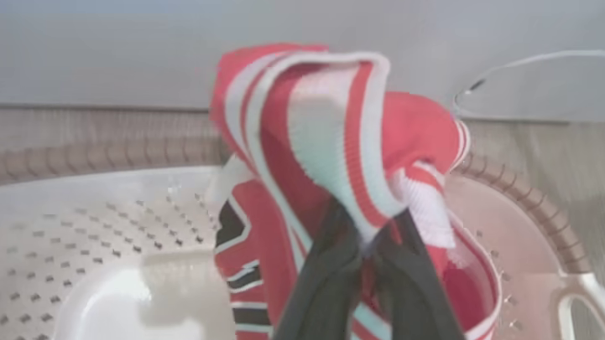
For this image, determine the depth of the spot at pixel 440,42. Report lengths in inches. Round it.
8 inches
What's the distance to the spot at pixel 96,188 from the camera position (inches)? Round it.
8 inches
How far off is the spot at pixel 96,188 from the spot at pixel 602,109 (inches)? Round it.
14 inches
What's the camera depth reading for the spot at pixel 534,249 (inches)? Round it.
7 inches
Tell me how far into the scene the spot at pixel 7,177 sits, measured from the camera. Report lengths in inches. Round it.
7 inches
